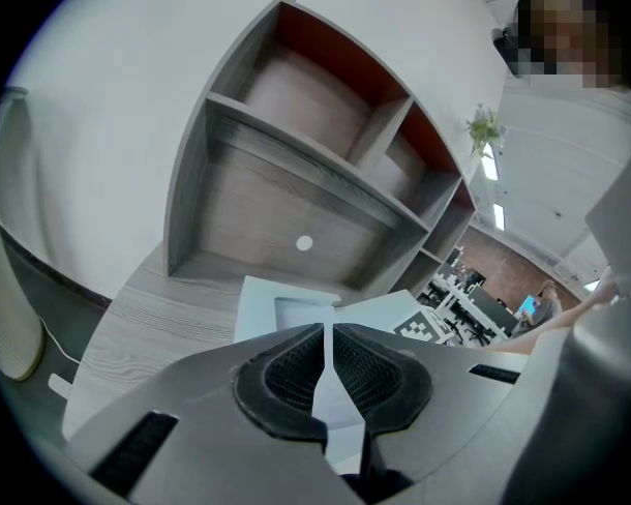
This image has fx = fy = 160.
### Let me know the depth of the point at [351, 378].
0.081 m.

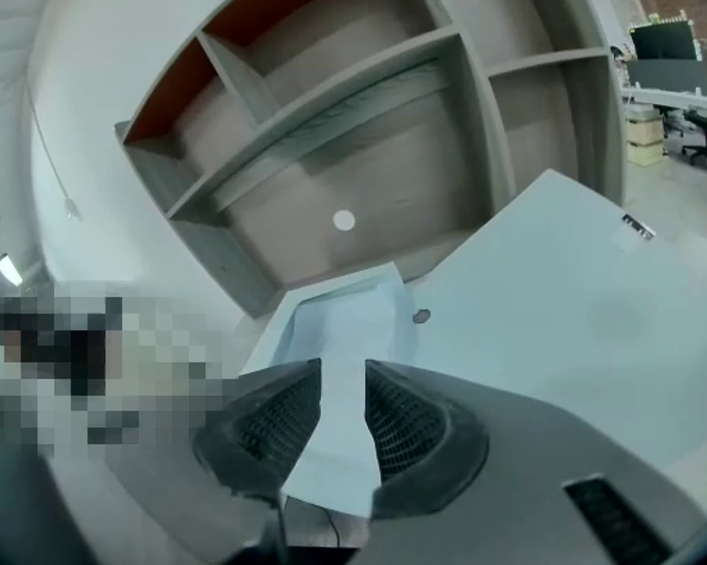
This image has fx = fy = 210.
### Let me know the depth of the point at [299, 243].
0.515 m.

